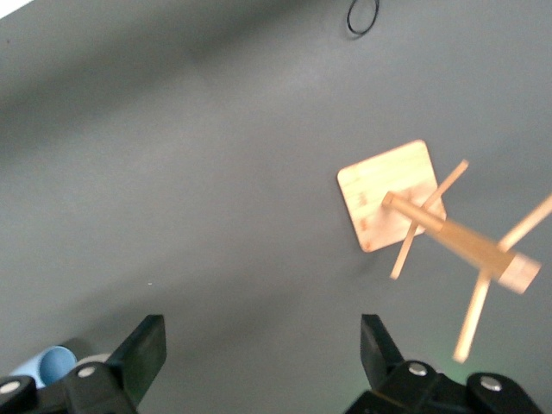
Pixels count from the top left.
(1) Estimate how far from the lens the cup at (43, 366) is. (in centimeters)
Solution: 62.8 cm
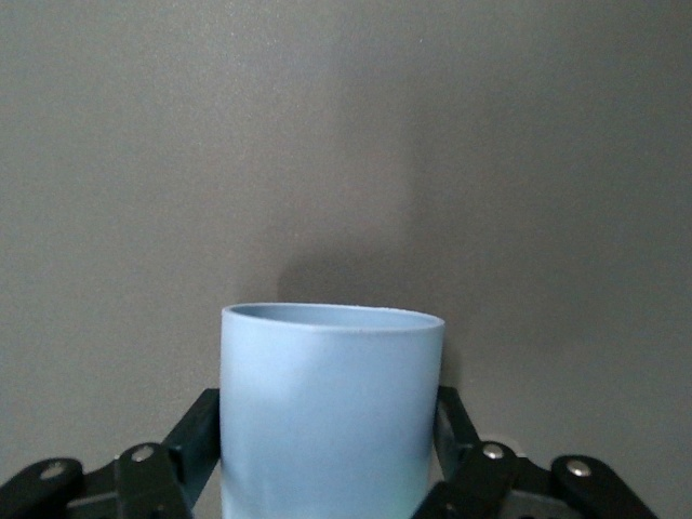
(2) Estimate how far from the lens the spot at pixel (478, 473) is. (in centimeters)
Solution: 9.9 cm
